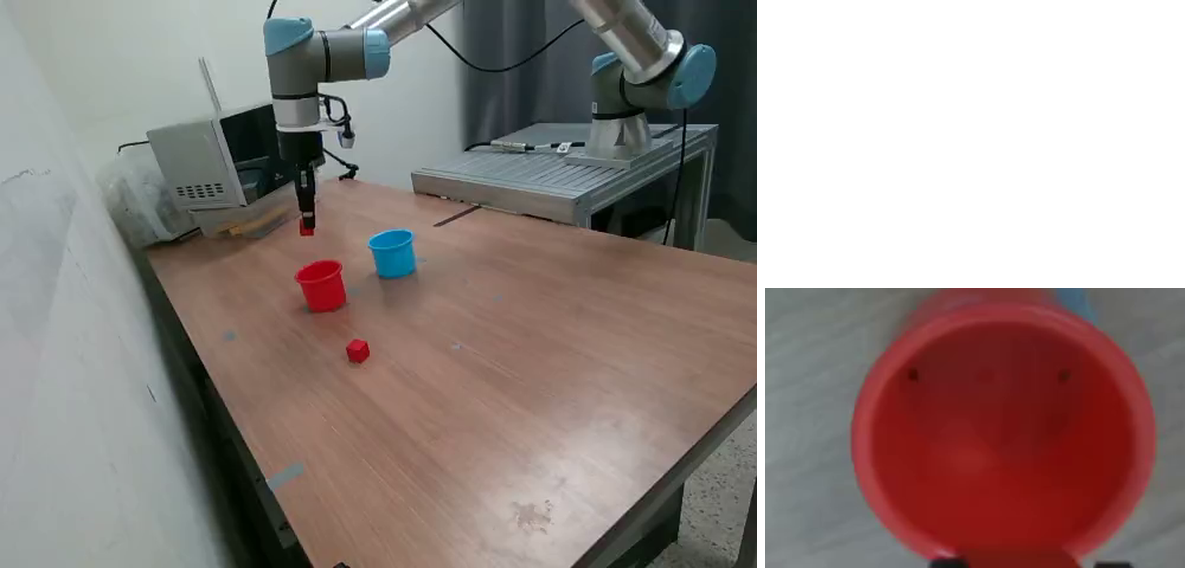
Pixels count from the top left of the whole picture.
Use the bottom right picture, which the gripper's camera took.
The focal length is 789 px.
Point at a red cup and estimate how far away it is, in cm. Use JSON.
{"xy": [1001, 417], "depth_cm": 32.0}
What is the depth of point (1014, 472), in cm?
31.5
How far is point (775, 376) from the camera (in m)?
0.329
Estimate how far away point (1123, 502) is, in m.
0.247
